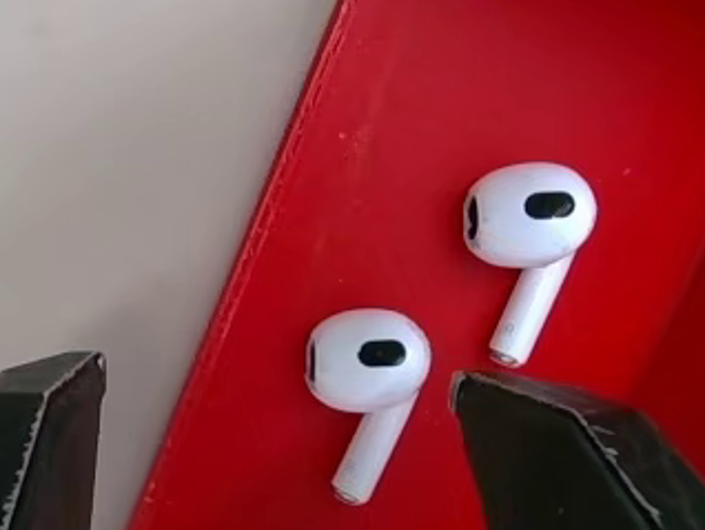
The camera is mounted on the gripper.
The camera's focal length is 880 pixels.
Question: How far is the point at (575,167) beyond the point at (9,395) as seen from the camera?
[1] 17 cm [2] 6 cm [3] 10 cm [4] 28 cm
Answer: [2]

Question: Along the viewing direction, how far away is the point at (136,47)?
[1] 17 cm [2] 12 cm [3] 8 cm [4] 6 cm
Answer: [2]

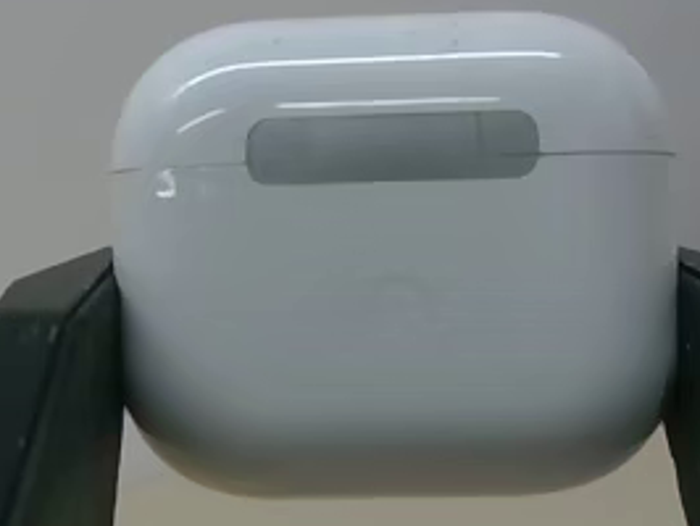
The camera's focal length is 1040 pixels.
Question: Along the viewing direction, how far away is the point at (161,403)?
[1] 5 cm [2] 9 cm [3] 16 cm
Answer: [2]

